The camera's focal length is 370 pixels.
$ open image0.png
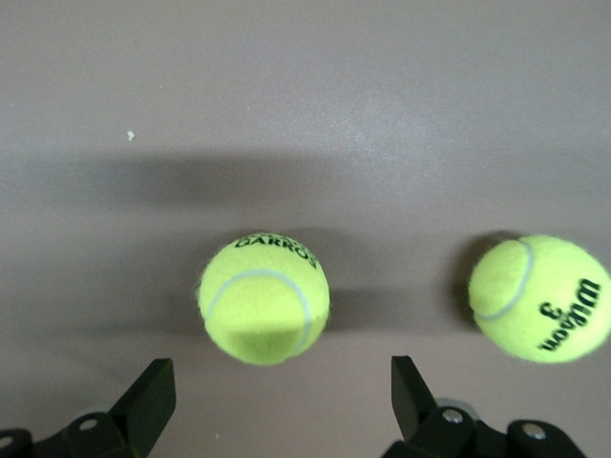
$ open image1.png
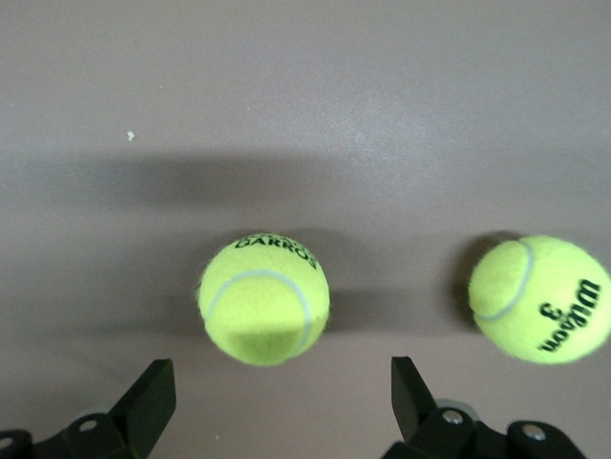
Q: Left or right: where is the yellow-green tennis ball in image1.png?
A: right
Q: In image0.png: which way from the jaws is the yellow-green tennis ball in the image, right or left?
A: right
